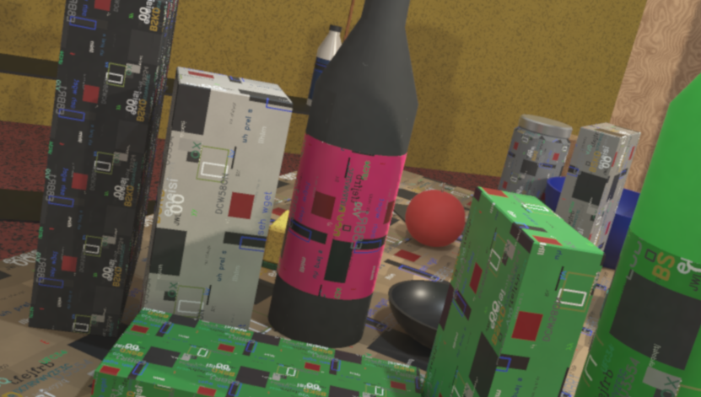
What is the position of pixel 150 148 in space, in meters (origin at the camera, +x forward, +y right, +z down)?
(0.565, -0.144, -0.036)

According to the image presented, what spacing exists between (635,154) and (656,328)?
1662 millimetres

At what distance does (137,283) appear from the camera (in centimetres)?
61.7

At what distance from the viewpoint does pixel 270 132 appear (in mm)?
482

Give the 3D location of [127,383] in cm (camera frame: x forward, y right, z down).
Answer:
(41.2, -11.7, 9.7)

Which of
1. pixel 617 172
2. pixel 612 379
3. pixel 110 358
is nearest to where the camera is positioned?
pixel 110 358

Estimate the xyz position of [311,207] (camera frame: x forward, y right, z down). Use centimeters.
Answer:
(55.7, -2.8, 0.7)

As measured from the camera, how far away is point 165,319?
1.582 feet

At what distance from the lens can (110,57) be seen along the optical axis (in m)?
0.473

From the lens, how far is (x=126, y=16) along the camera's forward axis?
0.468 m

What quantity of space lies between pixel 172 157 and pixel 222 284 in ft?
0.296

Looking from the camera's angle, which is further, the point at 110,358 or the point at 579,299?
the point at 110,358

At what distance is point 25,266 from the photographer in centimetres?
60.3

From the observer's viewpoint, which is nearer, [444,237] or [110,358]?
[110,358]

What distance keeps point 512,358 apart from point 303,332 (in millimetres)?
231

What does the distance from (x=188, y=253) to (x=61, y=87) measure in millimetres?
127

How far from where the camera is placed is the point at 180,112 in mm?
466

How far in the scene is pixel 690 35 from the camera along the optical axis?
6.251 ft

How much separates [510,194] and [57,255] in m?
0.288

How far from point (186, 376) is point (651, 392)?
262mm

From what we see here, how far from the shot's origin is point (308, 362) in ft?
1.538

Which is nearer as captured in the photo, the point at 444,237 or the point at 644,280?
the point at 644,280

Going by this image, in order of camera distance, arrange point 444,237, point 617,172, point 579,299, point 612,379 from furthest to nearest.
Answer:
point 444,237 > point 617,172 > point 612,379 > point 579,299
